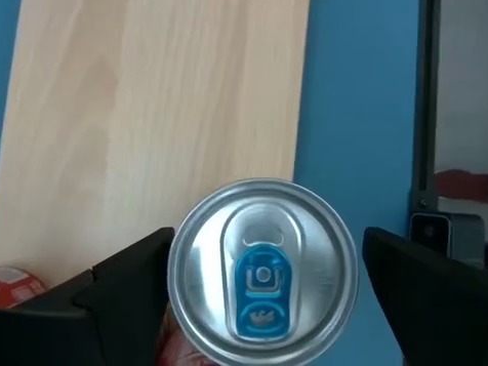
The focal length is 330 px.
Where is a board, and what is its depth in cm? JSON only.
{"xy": [155, 119], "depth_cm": 21.9}
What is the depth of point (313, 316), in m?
0.090
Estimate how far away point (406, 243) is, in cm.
9.0
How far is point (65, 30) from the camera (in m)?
0.218
